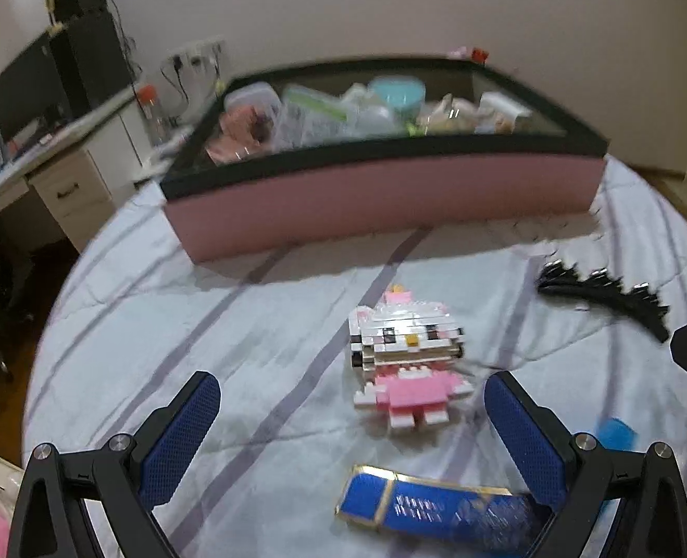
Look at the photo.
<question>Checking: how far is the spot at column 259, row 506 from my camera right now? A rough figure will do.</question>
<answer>9 cm</answer>
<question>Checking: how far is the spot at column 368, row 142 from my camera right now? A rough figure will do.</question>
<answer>14 cm</answer>
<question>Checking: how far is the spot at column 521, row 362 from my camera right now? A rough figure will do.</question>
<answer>12 cm</answer>
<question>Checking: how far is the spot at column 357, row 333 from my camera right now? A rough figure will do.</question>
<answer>12 cm</answer>
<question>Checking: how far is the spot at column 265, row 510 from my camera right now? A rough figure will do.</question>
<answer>9 cm</answer>
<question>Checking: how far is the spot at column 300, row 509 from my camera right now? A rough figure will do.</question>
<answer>9 cm</answer>
